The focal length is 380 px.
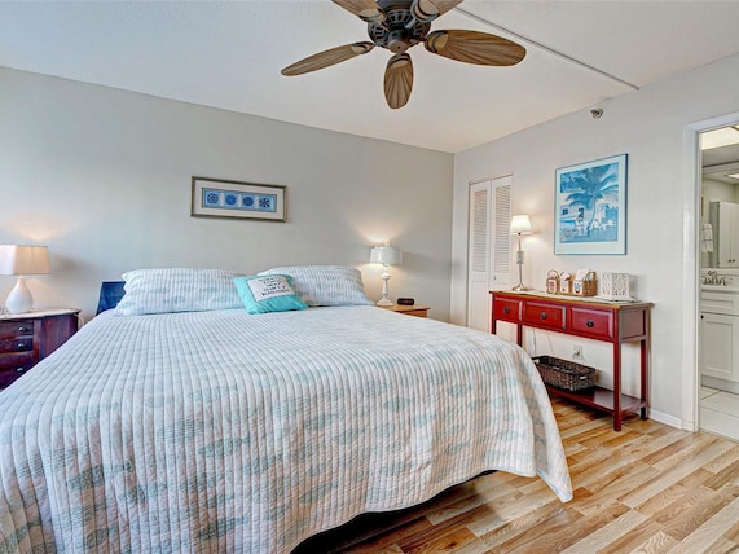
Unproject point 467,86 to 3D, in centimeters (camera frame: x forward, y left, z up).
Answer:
(282, -74, 143)

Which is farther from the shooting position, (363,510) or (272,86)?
(272,86)

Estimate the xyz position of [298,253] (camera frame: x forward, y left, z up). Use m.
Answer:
(3.66, 0.69, 0.23)

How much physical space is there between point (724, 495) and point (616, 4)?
2475mm

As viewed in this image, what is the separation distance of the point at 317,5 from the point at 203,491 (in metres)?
2.21

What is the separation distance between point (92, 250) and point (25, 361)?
2.92 ft

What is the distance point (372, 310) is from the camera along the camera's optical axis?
9.40ft

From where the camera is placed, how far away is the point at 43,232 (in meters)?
2.77

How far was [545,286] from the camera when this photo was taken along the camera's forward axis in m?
3.48

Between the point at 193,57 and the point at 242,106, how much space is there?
0.78 m

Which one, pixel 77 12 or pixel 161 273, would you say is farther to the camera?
pixel 161 273

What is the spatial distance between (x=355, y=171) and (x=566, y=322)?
8.04 feet

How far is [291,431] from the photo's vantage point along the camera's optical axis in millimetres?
1169

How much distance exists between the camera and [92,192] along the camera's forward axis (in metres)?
2.90

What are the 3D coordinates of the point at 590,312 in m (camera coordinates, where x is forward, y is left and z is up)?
(2.68, -1.57, -0.25)

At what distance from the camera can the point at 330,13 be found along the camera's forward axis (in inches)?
79.6

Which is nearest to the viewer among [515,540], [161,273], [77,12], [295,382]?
[295,382]

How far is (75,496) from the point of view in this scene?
35.2 inches

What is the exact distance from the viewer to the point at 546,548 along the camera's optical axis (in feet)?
4.82

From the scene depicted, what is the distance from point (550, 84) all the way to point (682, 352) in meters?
2.11

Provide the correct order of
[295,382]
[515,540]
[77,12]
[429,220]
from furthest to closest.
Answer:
[429,220] → [77,12] → [515,540] → [295,382]

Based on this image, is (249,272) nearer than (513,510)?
No

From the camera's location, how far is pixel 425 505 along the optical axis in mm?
1723
